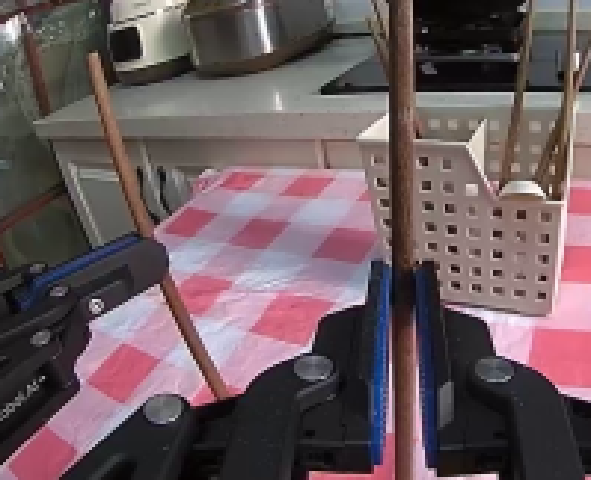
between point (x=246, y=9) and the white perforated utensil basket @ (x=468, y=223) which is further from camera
point (x=246, y=9)
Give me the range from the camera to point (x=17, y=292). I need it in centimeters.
15.9 cm
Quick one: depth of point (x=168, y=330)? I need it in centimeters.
43.2 cm
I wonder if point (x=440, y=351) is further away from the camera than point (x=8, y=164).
nope
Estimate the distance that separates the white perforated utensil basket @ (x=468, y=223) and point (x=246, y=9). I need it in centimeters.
68.3 cm
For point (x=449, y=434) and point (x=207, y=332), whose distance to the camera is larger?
point (x=207, y=332)
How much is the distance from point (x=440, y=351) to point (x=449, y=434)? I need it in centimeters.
1.8 cm
